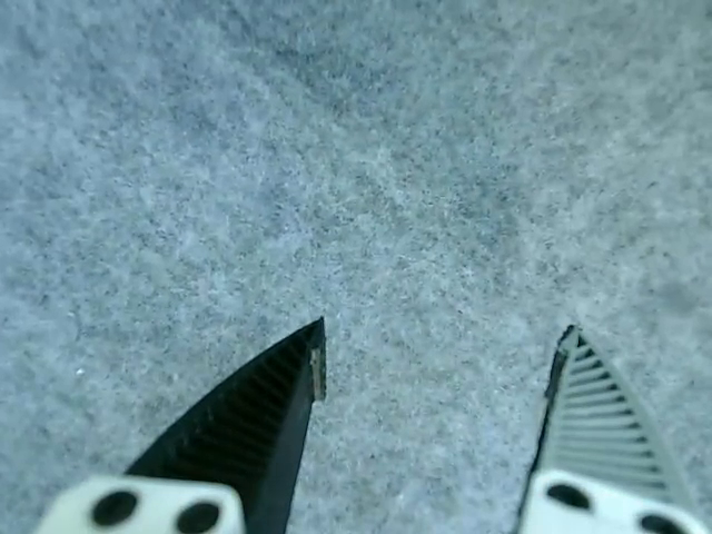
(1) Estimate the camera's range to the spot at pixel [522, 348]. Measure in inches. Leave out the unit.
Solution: 6
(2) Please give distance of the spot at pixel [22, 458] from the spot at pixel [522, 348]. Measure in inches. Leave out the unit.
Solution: 6
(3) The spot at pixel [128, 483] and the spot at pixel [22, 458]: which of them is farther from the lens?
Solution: spot at pixel [22, 458]
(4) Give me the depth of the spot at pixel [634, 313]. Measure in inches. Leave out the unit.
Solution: 6
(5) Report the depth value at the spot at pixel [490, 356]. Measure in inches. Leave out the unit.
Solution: 6
